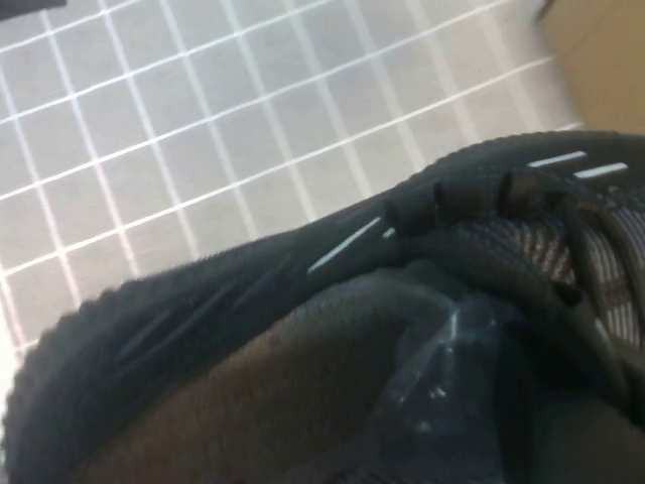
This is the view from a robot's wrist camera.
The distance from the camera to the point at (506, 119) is 406 mm.
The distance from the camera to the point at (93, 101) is 406 mm.
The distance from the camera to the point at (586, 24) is 356 mm.
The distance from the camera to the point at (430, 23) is 415 mm.
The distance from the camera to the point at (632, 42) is 322 mm.
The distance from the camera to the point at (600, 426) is 81 mm.
